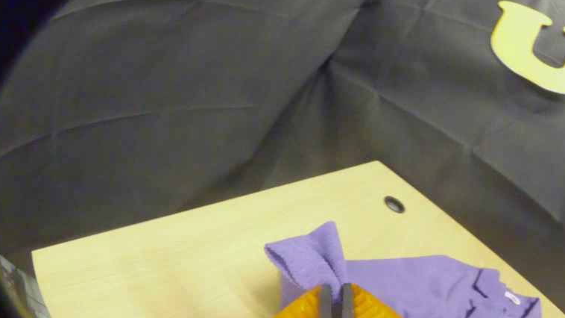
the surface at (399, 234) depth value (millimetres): 402
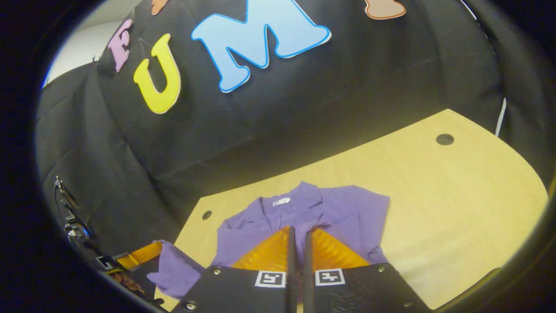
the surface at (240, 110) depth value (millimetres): 510
